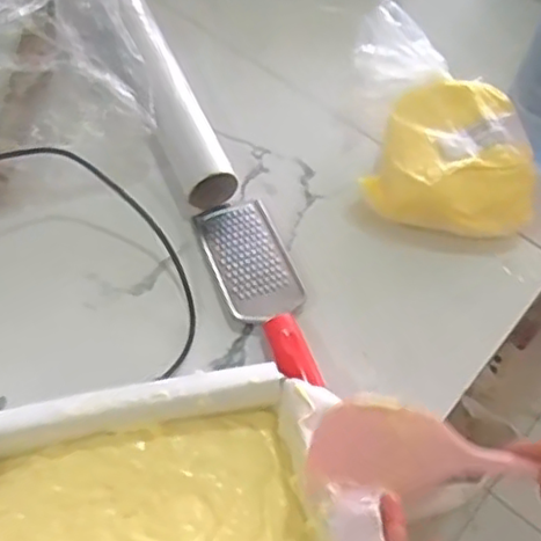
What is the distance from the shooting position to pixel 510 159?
55.6cm

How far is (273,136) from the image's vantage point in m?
0.631

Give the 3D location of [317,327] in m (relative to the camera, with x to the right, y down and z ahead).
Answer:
(0.034, 0.041, 0.532)

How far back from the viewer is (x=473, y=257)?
0.573 m

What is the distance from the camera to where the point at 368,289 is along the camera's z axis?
1.809 feet

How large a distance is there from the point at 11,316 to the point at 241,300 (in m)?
0.163

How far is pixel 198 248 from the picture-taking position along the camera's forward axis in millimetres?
552

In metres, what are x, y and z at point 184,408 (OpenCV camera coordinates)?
(-0.049, 0.079, 0.422)

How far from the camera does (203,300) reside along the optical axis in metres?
0.528

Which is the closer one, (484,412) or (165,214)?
(165,214)

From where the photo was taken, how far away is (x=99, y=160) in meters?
0.574

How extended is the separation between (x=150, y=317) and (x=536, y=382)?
1.022 m

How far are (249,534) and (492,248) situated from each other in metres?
0.295

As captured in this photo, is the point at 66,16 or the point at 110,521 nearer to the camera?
the point at 110,521

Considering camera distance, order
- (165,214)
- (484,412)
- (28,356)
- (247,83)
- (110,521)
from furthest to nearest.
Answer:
1. (484,412)
2. (247,83)
3. (165,214)
4. (28,356)
5. (110,521)

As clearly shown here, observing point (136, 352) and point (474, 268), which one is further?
point (474, 268)

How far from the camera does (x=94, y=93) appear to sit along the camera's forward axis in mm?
590

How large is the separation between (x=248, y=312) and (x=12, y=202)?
0.198 m

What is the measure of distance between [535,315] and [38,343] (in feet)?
3.471

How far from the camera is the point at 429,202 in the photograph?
557 mm

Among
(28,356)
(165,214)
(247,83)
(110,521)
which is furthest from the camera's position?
(247,83)

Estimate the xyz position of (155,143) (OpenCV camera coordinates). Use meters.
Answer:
(-0.093, -0.103, 0.596)

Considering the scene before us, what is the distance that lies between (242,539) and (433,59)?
39.6 cm
